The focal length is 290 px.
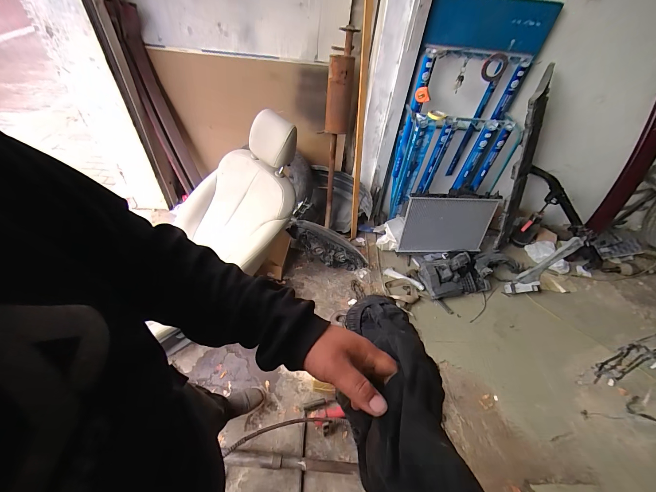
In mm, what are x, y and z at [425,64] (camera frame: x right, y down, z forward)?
(480, -894, 1420)

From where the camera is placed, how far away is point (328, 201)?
1.99 m

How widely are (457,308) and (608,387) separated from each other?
77.6 cm

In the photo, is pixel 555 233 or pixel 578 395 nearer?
pixel 578 395

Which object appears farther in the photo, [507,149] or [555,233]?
[555,233]

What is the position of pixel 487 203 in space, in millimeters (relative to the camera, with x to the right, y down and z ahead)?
(999, -265, 1804)

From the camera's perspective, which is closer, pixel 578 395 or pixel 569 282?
pixel 578 395

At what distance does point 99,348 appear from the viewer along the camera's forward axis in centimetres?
20.6

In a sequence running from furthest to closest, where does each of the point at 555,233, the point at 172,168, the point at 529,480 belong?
the point at 555,233
the point at 172,168
the point at 529,480

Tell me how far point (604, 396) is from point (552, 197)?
1.11 m

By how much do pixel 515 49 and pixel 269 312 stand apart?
72.78 inches

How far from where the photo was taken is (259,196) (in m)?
1.38

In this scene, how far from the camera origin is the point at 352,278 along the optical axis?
1843 millimetres

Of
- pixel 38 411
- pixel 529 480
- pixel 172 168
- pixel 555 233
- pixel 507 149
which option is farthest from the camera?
pixel 555 233

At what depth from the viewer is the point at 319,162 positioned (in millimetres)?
1982

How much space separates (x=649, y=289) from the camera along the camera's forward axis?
1.95 metres

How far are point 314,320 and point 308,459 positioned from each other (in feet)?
3.66

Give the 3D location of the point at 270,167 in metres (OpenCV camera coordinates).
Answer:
(-0.259, -0.355, 1.299)

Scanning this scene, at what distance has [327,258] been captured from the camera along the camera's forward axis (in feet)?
5.86

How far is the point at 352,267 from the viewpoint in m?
1.85

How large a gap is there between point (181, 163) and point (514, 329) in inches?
89.23

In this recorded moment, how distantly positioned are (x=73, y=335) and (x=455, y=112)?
184.9 cm

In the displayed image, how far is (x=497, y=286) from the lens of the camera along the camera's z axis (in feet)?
6.04
